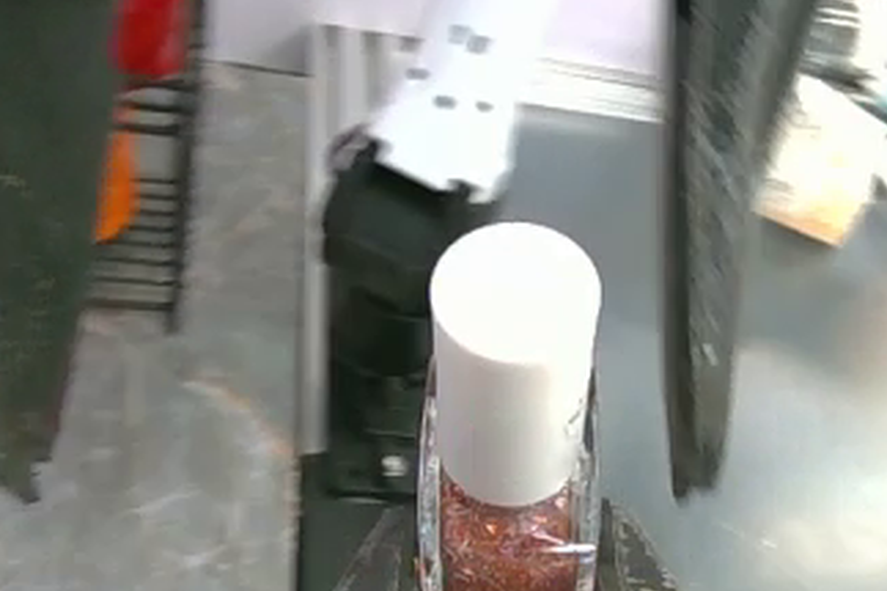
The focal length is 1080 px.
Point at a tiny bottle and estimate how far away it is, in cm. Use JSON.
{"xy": [509, 468], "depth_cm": 11.0}
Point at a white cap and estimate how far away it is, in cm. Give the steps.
Position in the image: (509, 290)
Opposite edges: (435, 365), (591, 365)
Size in pixels = 591 - 435 = 156 px
Physical size ~ 1.5 cm
Depth = focal length * physical size / size in pixels = 1080 * 1.5 / 156 = 10.4 cm
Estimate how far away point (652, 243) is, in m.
0.756
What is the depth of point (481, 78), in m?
0.478
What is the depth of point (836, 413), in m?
0.703
